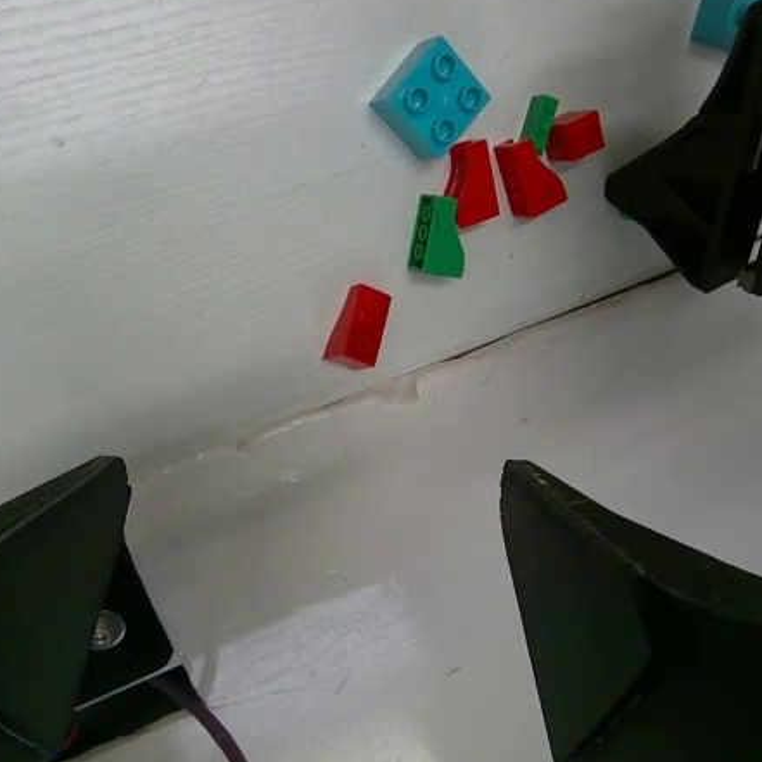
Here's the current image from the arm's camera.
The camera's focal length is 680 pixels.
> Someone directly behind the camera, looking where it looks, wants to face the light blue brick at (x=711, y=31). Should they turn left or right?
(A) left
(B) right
B
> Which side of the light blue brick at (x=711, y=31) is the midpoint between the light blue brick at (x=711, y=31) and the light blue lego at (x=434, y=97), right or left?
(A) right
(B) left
B
